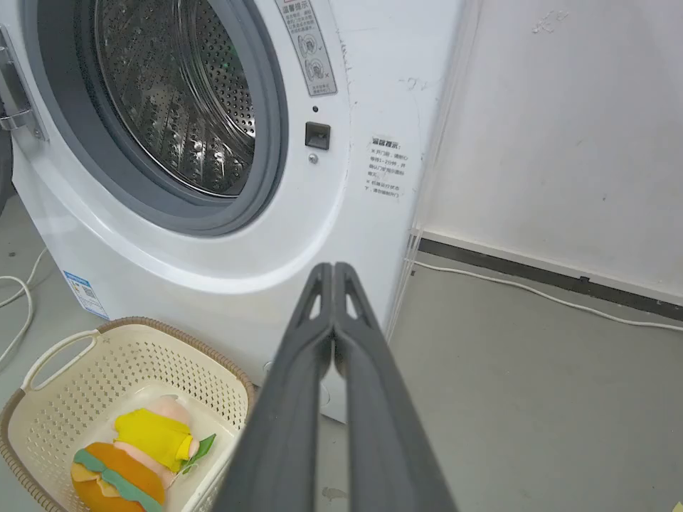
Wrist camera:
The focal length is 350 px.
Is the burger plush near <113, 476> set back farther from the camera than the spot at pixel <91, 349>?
No.
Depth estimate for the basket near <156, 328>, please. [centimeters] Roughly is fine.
54 centimeters.
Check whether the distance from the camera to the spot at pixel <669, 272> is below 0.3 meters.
No.
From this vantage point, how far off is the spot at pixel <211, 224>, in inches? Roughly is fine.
17 inches.
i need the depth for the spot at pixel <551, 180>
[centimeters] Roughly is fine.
75 centimeters.
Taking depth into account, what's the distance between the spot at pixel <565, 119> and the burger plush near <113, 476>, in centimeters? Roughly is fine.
94 centimeters.
